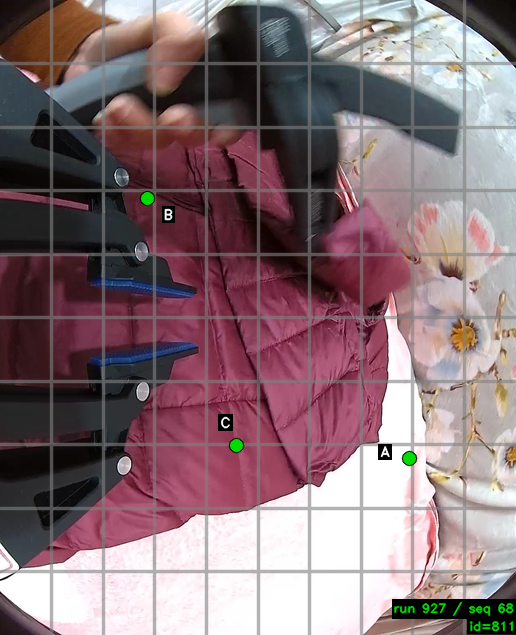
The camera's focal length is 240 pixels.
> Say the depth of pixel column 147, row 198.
Pixel column 147, row 198 sits about 16.0 centimeters away.
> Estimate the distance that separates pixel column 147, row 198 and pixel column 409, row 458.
They're about 56.0 centimeters apart.
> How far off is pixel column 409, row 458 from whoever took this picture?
It's about 34.2 centimeters away.
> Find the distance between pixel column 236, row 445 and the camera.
That's 13.8 centimeters.
